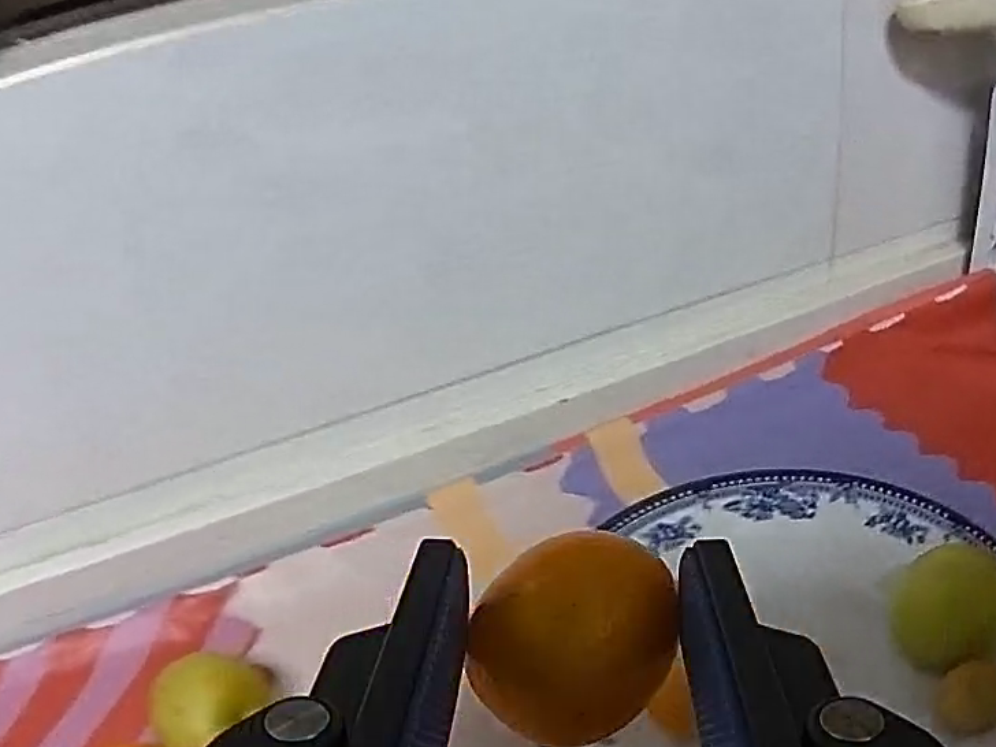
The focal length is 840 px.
Q: If a person described the orange at x=578, y=632 as being to the left of the green apple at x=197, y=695 here, did they get it right? Format: JSON
A: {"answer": "no"}
Q: Suppose a coordinate system puts the green apple at a lower x than the orange at x=578, y=632. Toward which image side, left or right, does x increase? Format: JSON
A: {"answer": "right"}
